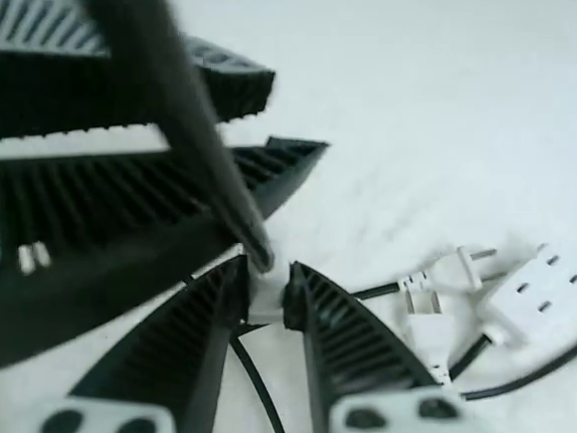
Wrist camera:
Q: From the camera's point of view, is the spot at column 453, row 156 or the white plug at column 264, row 299 farther away?
A: spot at column 453, row 156
Q: The spot at column 449, row 132 is how far from the camera? Give it in inches.
A: 11.4
Q: Camera distance of the spot at column 278, row 45? Give it in inches.
A: 13.6
Q: Which one is more in the foreground, the spot at column 524, row 403 or the spot at column 356, row 21?
A: spot at column 524, row 403
